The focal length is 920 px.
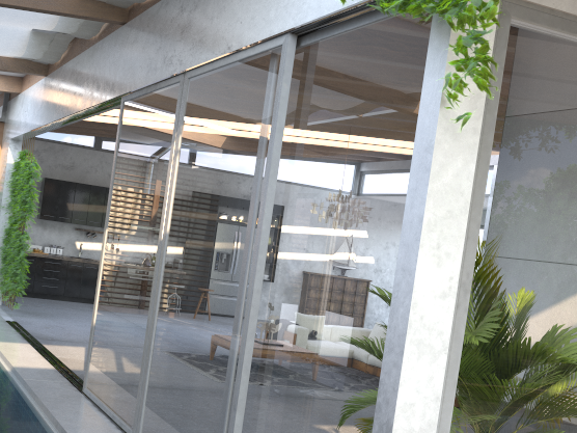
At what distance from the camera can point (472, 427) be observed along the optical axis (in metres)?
3.82

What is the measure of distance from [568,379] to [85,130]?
14.5 m

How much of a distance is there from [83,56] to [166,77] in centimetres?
351

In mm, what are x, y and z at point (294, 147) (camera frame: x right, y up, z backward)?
(30, 371, -5060)

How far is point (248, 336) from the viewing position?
5050 mm

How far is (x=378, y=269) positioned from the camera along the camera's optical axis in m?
4.06

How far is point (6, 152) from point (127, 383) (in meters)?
9.21

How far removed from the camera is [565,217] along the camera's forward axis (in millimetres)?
3984

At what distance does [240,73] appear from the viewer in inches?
226

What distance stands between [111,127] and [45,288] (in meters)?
3.41

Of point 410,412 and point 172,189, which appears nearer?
point 410,412

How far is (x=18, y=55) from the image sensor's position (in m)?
11.7

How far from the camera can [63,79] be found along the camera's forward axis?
1124 cm

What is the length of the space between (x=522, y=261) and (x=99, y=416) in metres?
4.54

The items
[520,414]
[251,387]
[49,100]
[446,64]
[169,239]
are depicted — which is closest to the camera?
[446,64]

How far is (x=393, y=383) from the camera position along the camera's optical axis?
3.63 metres

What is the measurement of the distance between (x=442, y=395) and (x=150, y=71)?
4.69 m

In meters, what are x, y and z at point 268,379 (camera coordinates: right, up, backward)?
(-0.11, -0.88, -4.93)

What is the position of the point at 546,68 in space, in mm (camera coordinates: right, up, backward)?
(1074, 615, -3918)

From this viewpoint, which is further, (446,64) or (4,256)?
(4,256)

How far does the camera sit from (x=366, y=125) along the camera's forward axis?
4351 mm

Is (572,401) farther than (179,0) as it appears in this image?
No

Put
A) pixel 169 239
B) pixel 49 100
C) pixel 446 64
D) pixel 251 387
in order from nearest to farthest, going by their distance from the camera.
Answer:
pixel 446 64, pixel 251 387, pixel 169 239, pixel 49 100
